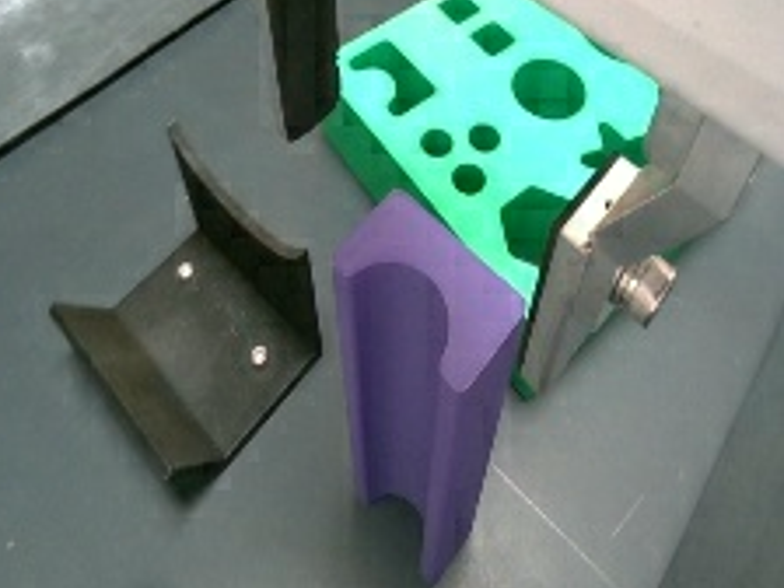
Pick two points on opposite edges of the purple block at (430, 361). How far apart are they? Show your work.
Real size ≈ 14.8 cm
Edge pixels: (430, 215), (430, 579)
Apparent size = 579 - 215 = 364 px
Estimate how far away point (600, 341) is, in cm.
34.8
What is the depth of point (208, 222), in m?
0.36
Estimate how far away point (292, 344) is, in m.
0.34
